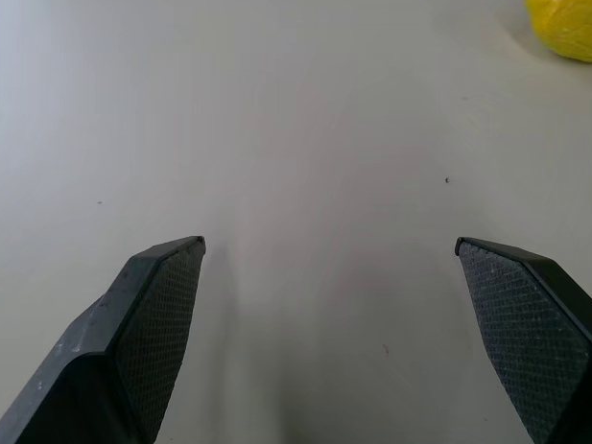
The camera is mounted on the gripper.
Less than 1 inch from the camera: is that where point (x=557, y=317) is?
No

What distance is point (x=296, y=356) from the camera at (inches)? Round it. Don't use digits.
Four inches

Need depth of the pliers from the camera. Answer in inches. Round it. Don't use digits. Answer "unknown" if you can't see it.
unknown

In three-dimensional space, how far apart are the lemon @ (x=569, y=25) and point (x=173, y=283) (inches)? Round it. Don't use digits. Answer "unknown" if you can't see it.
Seven inches

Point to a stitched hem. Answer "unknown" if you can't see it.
unknown

